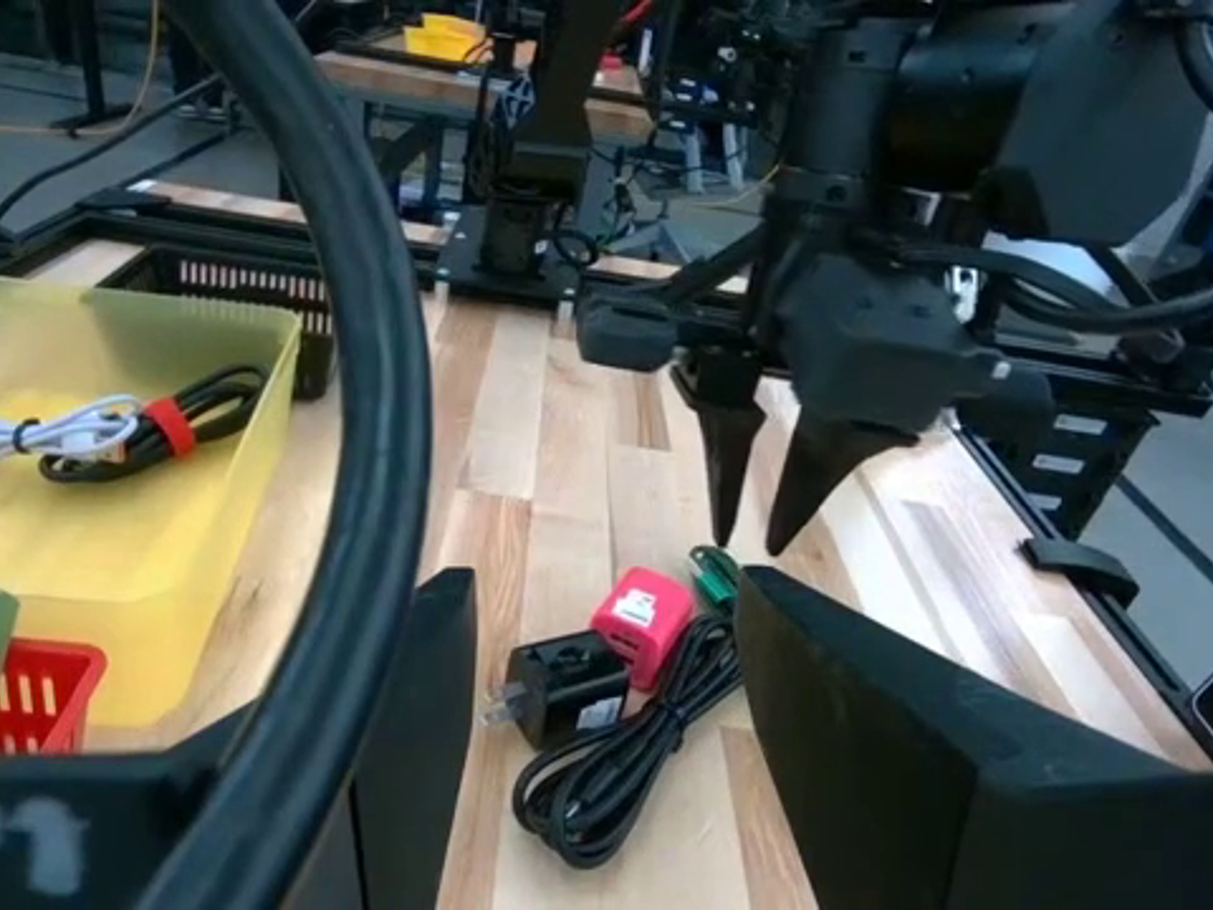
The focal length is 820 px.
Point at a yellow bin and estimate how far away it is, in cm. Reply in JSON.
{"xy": [112, 554], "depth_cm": 37.2}
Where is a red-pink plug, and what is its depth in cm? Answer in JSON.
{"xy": [645, 615], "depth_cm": 34.7}
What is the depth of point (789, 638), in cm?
8.7
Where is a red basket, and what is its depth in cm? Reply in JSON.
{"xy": [49, 678], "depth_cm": 24.9}
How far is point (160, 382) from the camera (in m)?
0.482
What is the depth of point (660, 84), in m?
2.032
